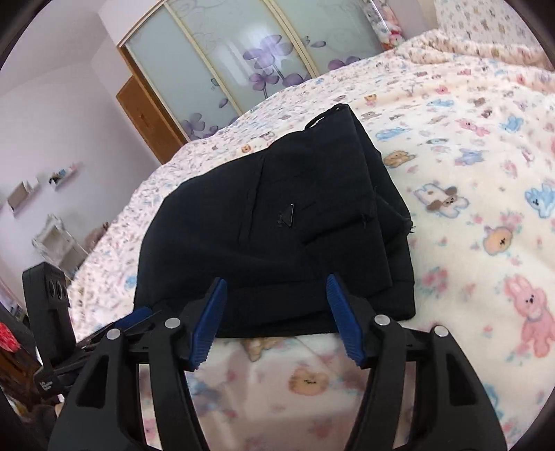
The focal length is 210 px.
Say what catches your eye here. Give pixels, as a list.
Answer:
- cartoon-animal fleece blanket (486, 194)

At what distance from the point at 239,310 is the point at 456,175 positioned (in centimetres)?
19.8

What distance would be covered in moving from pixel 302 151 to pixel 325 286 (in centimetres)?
12.4

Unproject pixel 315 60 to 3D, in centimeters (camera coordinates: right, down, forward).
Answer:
(35.5, -151.6, 152.7)

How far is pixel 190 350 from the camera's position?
6.1 centimetres

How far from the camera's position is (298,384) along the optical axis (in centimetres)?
9.4

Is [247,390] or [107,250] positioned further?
[107,250]

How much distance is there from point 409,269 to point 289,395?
0.096 meters

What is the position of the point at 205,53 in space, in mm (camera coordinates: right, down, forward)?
(-710, -1705, 1525)

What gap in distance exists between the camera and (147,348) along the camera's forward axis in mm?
61

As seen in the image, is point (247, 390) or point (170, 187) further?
point (170, 187)

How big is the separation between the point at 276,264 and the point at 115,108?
376.9 cm

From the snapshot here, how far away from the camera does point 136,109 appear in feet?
7.721

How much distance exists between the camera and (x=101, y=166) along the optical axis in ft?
6.580

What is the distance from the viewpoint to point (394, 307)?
0.297 ft

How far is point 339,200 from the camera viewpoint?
0.124 meters

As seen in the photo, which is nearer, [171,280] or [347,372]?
[347,372]

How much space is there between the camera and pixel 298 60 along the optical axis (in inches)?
60.87
